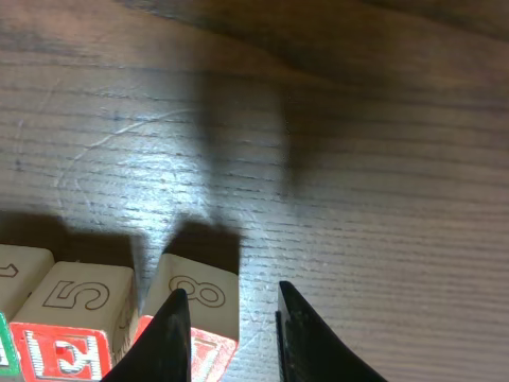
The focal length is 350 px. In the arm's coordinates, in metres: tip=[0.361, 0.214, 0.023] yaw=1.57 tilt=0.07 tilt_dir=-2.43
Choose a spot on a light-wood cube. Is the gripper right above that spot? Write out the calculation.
Light-wood cube: pixel (209, 282)
Spot straight below the gripper: (227, 253)
Offset right in the image ≈ -0.006 m
Offset up in the image ≈ -0.006 m
Image right, in the arm's axes = (cos(yaw), sin(yaw)) = (cos(1.57), sin(1.57)) = (0.001, 1.000)
Image up, in the arm's axes = (-sin(yaw), cos(yaw)) = (-1.000, 0.001)
Move = offset right · image right + offset up · image up = -0.006 · (0.001, 1.000) + (-0.006) · (-1.000, 0.001) = (0.006, -0.006) m
Goal = tip + move = (0.361, 0.214) + (0.006, -0.006) = (0.367, 0.208) m
Distance to move = √(0.006² + (-0.006)²) = 0.008 m
Lined up (within 0.02 m)? 0.008 < 0.02, so yes
